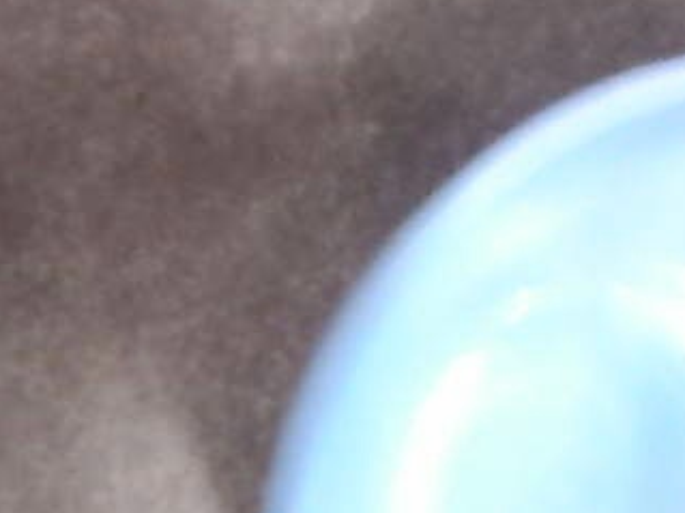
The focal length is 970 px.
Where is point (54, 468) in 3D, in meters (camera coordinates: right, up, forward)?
(-0.047, -0.035, 0.156)

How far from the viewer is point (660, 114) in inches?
5.08

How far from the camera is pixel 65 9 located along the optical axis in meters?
0.159

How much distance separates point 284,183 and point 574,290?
0.167ft

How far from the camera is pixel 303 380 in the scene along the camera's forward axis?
0.166 m

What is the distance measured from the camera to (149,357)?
161mm

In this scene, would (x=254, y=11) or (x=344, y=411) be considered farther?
(x=254, y=11)

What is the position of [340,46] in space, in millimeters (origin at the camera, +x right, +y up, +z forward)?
(-1, 36, 170)

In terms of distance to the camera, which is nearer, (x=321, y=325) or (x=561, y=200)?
(x=561, y=200)

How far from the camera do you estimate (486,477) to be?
16.2 centimetres

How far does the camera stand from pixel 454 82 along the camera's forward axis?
17.5cm

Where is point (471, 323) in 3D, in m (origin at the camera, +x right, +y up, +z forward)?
(0.020, -0.011, 0.155)

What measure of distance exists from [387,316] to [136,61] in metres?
0.060

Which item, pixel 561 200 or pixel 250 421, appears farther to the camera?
pixel 250 421

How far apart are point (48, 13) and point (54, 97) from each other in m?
0.013

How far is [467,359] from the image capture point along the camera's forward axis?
0.519ft

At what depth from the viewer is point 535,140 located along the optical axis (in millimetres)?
118

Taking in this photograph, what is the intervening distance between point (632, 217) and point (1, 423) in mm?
104

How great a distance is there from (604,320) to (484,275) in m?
0.025

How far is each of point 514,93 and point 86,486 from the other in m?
0.101

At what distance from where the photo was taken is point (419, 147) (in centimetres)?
17.3
